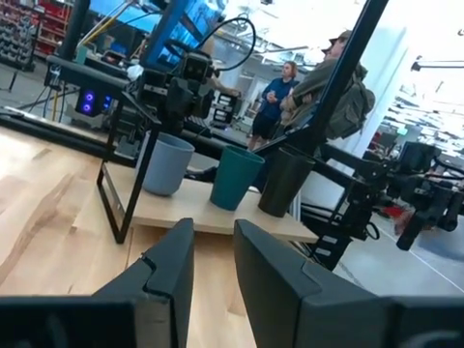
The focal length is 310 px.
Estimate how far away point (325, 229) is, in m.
0.875
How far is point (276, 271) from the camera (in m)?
0.068
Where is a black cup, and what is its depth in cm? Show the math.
Position in the image: (292, 165)
Edges: (268, 176), (298, 191)
Size in the image = √((298 - 268)² + (191 - 176)²) = 34 px
True size ≈ 7.4 cm
Distance = focal length · true size / size in the image = 310 · 7.4 / 34 = 67.5 cm
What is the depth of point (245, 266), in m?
0.089
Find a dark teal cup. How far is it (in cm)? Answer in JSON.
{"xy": [240, 164], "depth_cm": 59.5}
